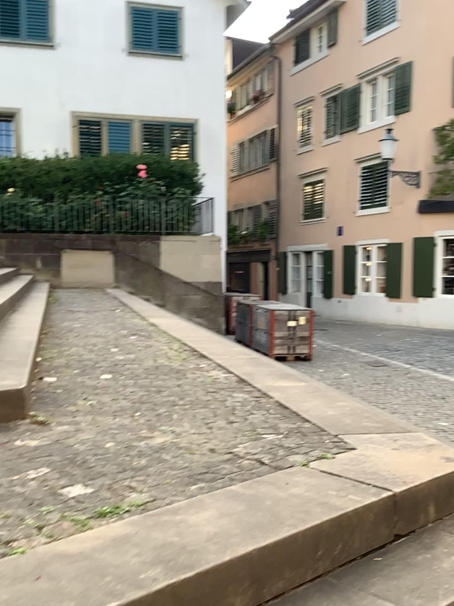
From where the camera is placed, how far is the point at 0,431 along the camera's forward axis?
269 cm

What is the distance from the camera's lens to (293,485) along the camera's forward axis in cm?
210

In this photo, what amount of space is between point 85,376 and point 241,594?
2271 mm

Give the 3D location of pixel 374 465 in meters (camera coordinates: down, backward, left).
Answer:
(0.52, -2.33, -0.47)

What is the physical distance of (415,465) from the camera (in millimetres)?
2345

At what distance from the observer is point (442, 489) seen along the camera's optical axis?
7.52ft

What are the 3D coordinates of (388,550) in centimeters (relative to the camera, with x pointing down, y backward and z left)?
(70, -205, -46)

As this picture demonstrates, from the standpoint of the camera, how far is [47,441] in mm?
2584

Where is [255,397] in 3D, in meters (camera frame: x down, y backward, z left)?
(0.44, -3.38, -0.13)

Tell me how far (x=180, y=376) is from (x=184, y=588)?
7.70ft

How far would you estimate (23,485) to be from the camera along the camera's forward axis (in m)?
2.12

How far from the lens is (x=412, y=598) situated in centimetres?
174

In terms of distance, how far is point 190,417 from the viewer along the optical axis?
9.70ft

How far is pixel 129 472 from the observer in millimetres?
2273
